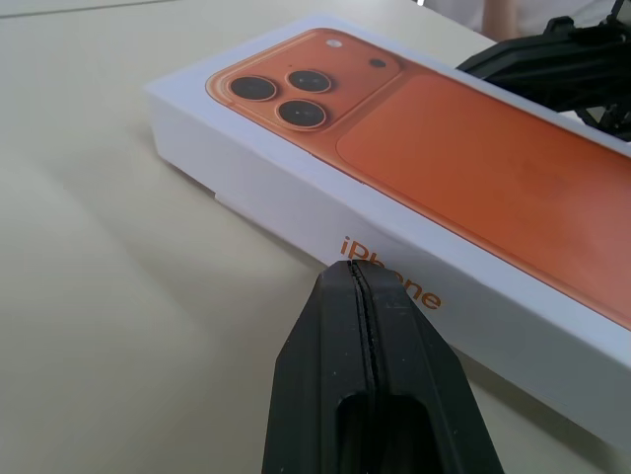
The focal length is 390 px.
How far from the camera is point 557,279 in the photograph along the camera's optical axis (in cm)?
8.8

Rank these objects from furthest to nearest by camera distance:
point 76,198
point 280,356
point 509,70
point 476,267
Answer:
1. point 509,70
2. point 76,198
3. point 476,267
4. point 280,356

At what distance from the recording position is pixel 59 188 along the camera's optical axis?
0.12 metres

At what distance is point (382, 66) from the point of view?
5.69 inches

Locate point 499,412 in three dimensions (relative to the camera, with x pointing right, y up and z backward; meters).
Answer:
(0.051, -0.048, -0.106)

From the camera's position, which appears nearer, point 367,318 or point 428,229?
point 367,318

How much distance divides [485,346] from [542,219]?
37 mm

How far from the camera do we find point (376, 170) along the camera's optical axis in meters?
0.10

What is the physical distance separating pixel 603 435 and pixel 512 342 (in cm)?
3.4

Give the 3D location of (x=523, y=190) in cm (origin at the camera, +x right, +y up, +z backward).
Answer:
(5.8, 1.4, -10.9)

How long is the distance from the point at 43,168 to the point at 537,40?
0.18 metres

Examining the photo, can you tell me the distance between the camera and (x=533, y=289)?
0.278 ft

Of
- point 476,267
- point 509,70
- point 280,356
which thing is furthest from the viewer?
point 509,70

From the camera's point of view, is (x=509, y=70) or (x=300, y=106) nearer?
(x=300, y=106)

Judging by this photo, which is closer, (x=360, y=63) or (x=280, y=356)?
(x=280, y=356)

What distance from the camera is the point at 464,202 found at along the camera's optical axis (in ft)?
0.33

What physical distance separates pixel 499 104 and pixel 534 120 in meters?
0.01

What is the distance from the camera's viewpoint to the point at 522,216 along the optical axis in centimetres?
10.0

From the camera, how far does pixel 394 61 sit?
5.86 inches

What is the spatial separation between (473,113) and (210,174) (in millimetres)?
92

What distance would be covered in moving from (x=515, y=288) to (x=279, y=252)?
0.228 ft

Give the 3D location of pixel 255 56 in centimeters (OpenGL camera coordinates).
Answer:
(-2.1, 6.3, -13.3)

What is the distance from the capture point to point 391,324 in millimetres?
65
